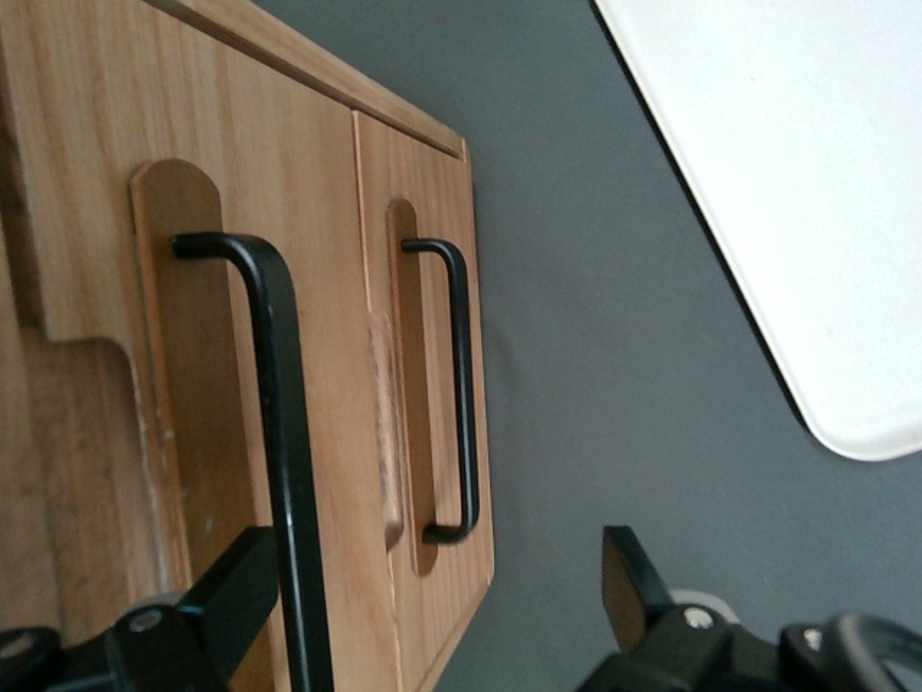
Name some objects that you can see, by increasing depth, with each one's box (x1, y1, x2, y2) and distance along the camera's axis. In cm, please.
1. wooden cabinet: [0, 0, 493, 692]; 14.4 cm
2. white board: [596, 0, 922, 461]; 34.4 cm

